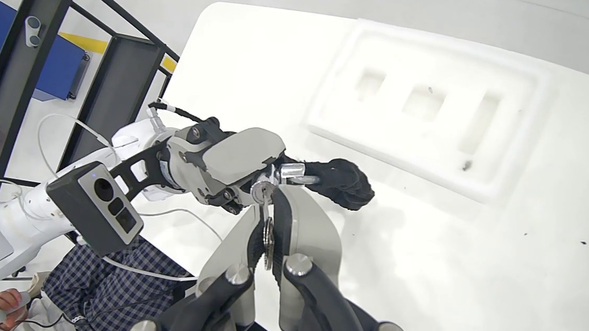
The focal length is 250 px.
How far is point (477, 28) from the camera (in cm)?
90.9
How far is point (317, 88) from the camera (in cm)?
47.6
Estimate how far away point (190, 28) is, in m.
1.417
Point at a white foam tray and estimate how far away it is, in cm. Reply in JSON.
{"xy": [449, 110], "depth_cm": 37.0}
